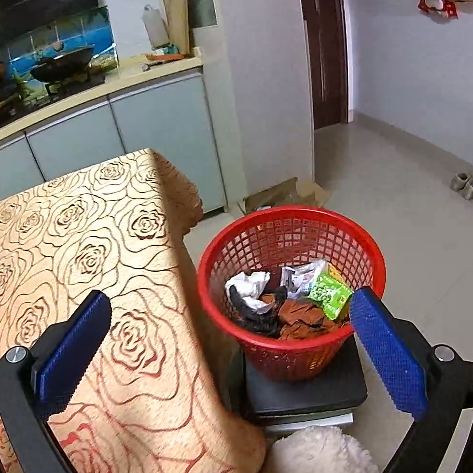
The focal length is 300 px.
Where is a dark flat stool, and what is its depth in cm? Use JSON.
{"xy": [306, 386], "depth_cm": 35.5}
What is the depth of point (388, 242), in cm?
117.2
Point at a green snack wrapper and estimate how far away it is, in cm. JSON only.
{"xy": [330, 294], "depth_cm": 32.6}
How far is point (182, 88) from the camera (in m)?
1.09
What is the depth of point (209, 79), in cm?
105.5
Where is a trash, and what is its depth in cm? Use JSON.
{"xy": [296, 294], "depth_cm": 36.6}
